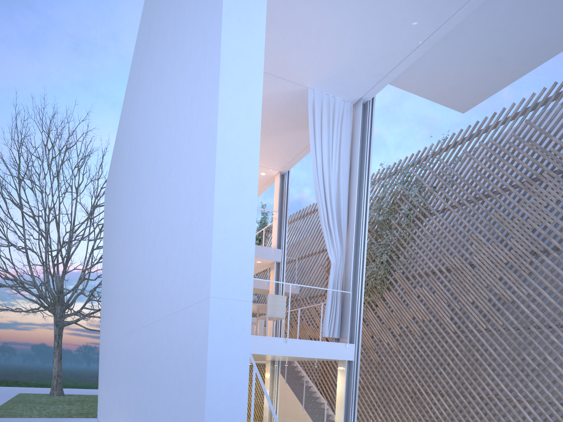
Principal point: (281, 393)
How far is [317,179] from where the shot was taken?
14.1 ft

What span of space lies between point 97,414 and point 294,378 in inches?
173

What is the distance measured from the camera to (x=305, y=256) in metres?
8.45

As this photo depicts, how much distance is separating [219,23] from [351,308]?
9.42 feet

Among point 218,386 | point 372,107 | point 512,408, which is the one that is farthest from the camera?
point 512,408

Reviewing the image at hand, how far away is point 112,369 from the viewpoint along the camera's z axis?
6.06 metres

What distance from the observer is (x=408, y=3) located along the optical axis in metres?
3.20

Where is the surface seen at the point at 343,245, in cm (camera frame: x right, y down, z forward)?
(61, -145, 446)

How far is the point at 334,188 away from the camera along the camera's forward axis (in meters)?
4.42

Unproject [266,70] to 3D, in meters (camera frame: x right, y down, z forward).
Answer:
(-0.13, -2.85, 4.00)

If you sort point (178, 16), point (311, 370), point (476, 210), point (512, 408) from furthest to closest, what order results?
point (311, 370)
point (476, 210)
point (512, 408)
point (178, 16)

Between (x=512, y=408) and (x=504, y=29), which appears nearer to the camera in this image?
(x=504, y=29)

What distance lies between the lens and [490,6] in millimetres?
3455

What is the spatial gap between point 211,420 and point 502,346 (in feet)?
18.3

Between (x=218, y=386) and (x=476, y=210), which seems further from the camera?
(x=476, y=210)

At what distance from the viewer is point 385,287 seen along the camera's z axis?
256 inches

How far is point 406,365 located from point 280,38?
3919mm

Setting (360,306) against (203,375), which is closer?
(203,375)

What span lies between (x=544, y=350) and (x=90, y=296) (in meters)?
13.1

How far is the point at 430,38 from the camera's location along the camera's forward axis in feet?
11.6

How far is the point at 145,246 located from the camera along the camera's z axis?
362cm

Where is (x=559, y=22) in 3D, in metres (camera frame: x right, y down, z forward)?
(2.20, -2.93, 3.57)

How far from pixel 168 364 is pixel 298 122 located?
11.7 feet
